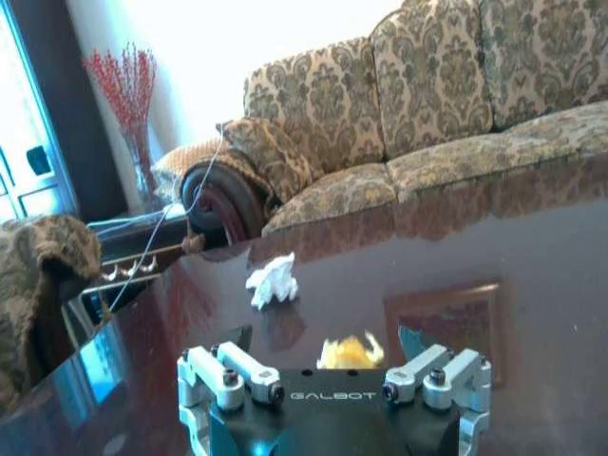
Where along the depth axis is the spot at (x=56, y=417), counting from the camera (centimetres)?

approximately 35.7 centimetres

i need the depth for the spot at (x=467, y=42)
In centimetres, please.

approximately 148.6 centimetres

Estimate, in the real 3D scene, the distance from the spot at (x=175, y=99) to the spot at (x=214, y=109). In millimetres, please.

approximately 282 millimetres

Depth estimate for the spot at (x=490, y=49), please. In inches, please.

approximately 57.7 inches

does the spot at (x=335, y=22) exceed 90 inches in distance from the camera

no

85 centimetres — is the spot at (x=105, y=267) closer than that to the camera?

no

